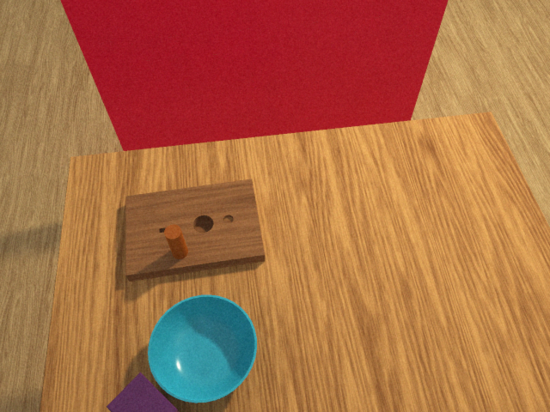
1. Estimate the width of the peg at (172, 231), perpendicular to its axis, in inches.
1.0
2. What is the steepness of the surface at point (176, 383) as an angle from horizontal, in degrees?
50
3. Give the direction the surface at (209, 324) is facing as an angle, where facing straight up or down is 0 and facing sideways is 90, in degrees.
35
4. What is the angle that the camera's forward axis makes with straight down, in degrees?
33
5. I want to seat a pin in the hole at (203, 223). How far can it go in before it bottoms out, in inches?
0.7
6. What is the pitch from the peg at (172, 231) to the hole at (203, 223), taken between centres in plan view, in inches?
2.4
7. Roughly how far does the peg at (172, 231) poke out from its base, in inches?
2.5
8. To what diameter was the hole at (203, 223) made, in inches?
1.3
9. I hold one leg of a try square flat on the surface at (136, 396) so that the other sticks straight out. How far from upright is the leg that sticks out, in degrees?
0
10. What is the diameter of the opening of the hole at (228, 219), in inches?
0.7
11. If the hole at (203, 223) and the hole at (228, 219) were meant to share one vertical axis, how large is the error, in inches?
1.6
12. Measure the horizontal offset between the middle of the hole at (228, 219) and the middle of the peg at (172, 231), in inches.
3.7
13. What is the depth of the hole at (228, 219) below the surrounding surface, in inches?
0.2
